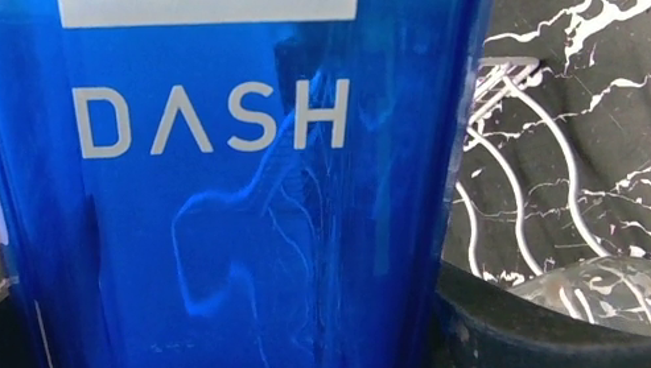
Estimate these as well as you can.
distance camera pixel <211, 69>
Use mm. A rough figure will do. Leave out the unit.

61

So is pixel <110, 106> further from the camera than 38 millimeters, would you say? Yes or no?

yes

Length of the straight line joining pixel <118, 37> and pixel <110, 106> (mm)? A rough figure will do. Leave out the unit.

8

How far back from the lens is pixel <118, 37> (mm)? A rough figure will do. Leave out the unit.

57

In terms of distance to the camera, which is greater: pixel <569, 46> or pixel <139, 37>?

pixel <569, 46>

